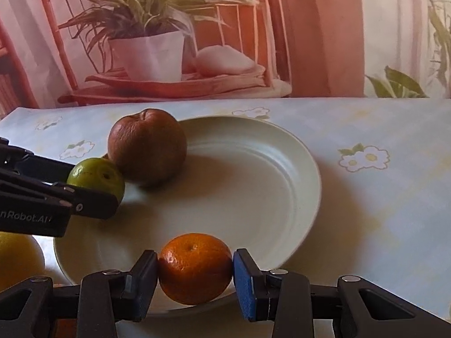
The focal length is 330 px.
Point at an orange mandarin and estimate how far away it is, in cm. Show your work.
Pixel: (194, 268)
Endpoints: (195, 233), (195, 305)
Span in the image = 305 - 233 = 72 px
True span ≈ 3.2 cm
Depth = focal length × true span / span in the image = 330 × 3.2 / 72 = 14.7 cm
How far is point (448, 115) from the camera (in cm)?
26.9
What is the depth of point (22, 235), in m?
0.21
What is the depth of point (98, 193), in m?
0.22
